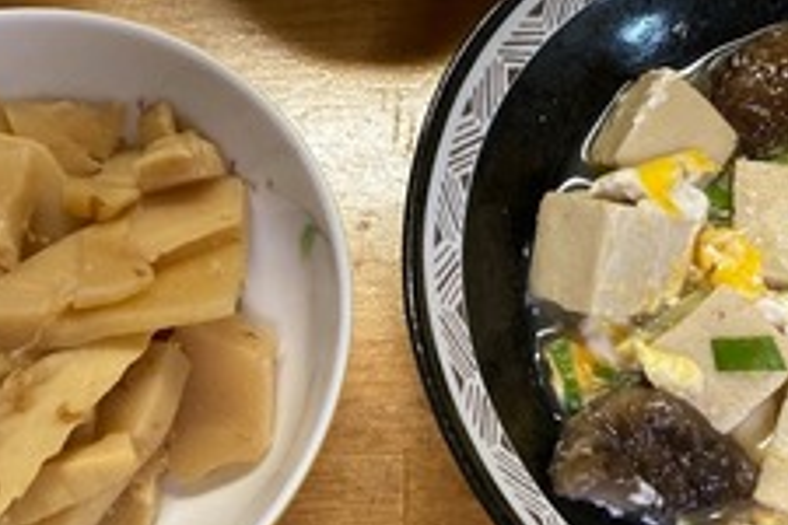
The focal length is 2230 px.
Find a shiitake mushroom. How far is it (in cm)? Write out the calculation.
Location: (649, 456)
Edges: (558, 446), (754, 470)
Size in the image = √((754 - 558)² + (470 - 446)²) = 197 px
Real size ≈ 4.4 cm
Distance = focal length · real size / size in the image = 2230 · 4.4 / 197 = 49.8 cm
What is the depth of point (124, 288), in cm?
48.9
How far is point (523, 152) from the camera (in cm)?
54.2
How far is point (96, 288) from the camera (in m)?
0.486
